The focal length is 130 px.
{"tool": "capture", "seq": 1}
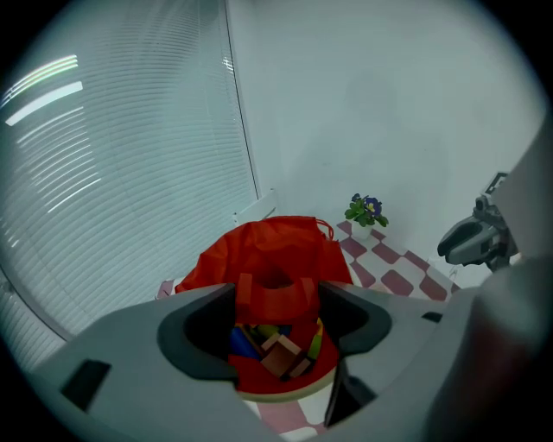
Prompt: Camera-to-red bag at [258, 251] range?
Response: I'd estimate 0.172 m.

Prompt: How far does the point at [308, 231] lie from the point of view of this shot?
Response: About 0.163 m.

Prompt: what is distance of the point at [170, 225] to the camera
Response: Its depth is about 0.382 m.

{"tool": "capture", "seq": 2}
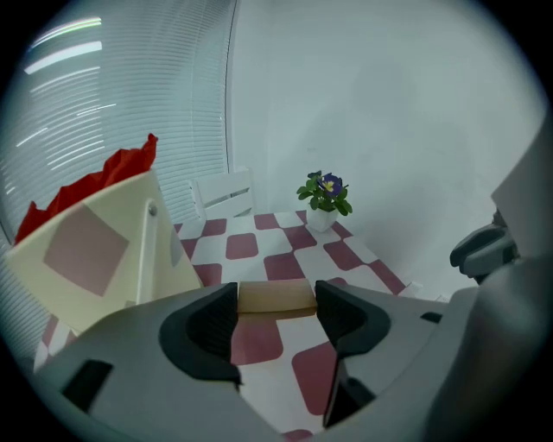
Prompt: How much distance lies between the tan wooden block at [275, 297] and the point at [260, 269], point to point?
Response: Just about 0.145 m.

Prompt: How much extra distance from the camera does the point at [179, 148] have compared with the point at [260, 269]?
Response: The point at [179, 148] is 0.187 m farther back.

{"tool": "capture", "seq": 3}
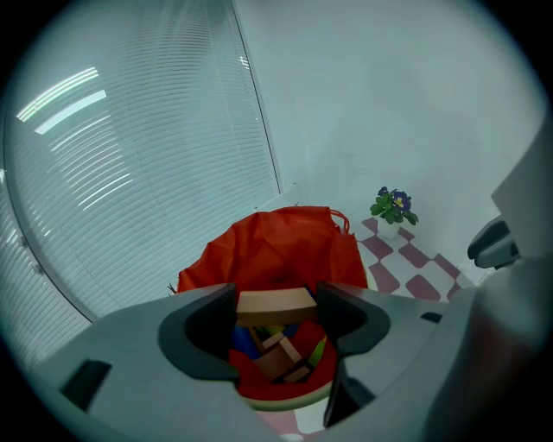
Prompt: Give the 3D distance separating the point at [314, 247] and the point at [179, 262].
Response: 0.515 m

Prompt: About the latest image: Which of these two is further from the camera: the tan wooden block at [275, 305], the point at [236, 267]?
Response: The point at [236, 267] is more distant.

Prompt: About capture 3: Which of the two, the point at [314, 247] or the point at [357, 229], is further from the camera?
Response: the point at [357, 229]

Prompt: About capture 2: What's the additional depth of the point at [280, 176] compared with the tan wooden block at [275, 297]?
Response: About 0.720 m.

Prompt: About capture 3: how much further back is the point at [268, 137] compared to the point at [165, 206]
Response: It's 0.212 m deeper.

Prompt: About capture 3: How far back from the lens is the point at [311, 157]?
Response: Its depth is about 0.782 m.

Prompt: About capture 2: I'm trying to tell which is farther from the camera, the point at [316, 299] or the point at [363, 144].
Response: Farther: the point at [363, 144]

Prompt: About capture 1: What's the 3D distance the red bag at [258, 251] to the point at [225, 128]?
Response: I'd say 0.587 m.

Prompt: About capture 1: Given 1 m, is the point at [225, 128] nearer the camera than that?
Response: yep

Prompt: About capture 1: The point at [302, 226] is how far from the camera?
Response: The camera is 0.167 m from the point at [302, 226].

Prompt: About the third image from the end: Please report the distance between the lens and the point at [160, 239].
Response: The camera is 0.355 m from the point at [160, 239].

